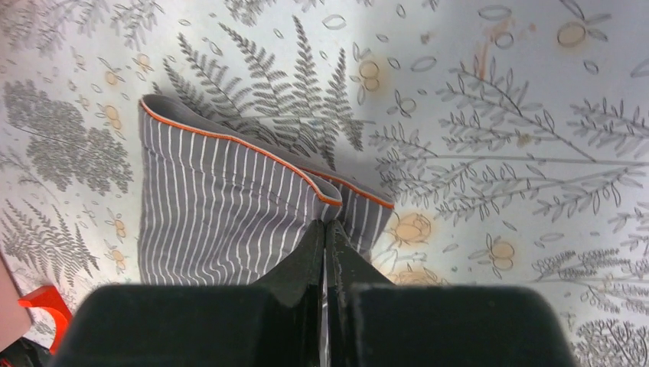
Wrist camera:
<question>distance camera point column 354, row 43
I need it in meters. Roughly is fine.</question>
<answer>Looks like 0.15 meters.</answer>
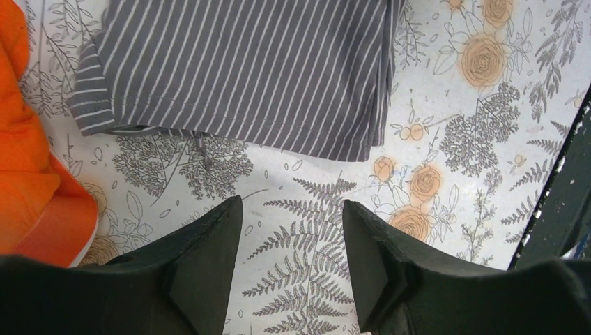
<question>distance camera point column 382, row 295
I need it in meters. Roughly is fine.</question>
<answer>Looks like 0.08 meters.</answer>
